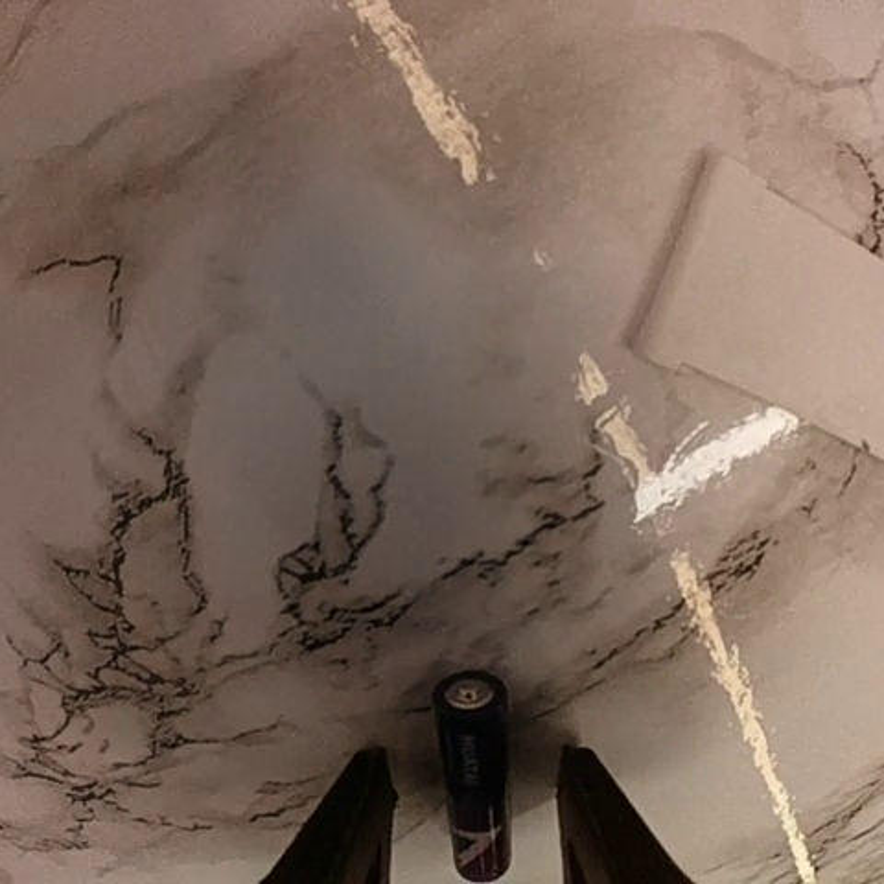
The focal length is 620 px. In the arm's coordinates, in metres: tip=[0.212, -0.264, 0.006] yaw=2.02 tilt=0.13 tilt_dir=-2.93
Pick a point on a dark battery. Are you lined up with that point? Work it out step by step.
Dark battery: at (470, 704)
Spot straight below the gripper: (474, 777)
Gap right in the picture ≈ 0.000 m
Gap up in the picture ≈ 0.021 m
Picture right, in the arm's axes = (cos(yaw), sin(yaw)) = (cos(2.02), sin(2.02)) = (-0.434, 0.901)
Picture up, in the arm's axes = (-sin(yaw), cos(yaw)) = (-0.901, -0.434)
Move = gap right × picture right + gap up × picture up = 0.000 × (-0.434, 0.901) + 0.021 × (-0.901, -0.434) = (-0.019, -0.009) m
Goal = tip + move = (0.212, -0.264) + (-0.019, -0.009) = (0.193, -0.273) m
Length of the move = √((-0.019)² + (-0.009)²) = 0.021 m
Lined up (within 0.02 m)? 0.021 ≥ 0.02, so no
